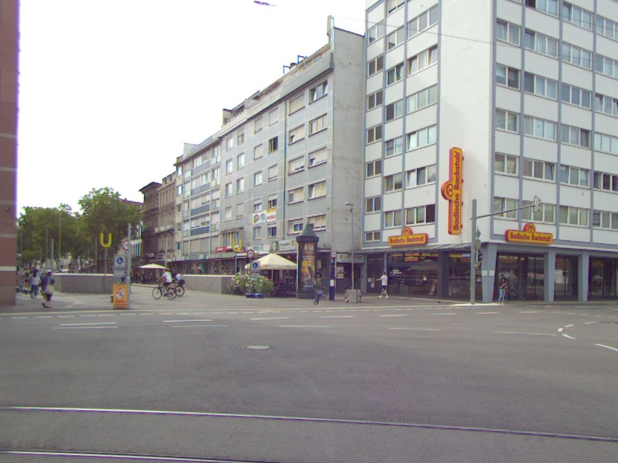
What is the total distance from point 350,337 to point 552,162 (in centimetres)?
3266

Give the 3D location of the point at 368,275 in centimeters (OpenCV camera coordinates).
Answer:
(518, 362, 4679)

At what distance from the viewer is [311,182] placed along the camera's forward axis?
49491 mm

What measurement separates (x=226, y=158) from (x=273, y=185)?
1460cm

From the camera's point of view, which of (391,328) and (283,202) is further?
(283,202)

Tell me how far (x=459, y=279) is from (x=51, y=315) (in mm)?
35007

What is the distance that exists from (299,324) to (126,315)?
20.0ft

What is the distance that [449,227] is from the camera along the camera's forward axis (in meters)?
36.5

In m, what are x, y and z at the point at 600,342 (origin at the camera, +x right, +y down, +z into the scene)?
(6.04, 2.22, 11.03)

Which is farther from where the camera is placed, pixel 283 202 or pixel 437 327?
pixel 283 202

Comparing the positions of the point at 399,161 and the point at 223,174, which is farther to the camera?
the point at 223,174

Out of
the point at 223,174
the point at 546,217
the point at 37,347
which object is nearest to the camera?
the point at 37,347

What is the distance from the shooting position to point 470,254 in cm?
3366

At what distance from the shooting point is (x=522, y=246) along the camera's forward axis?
41.7 metres

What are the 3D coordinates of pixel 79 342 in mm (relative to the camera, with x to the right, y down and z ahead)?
(-4255, 1992, 10046)

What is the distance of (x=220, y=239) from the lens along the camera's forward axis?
223 feet

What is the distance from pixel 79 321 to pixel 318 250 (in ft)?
110

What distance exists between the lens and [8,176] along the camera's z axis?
23337mm

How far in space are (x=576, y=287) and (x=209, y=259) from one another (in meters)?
46.5

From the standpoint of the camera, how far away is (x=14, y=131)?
928 inches

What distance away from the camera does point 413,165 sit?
137 feet

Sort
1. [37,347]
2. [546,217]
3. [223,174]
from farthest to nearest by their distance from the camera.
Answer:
[223,174]
[546,217]
[37,347]

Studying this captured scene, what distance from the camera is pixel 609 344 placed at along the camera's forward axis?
10908 mm
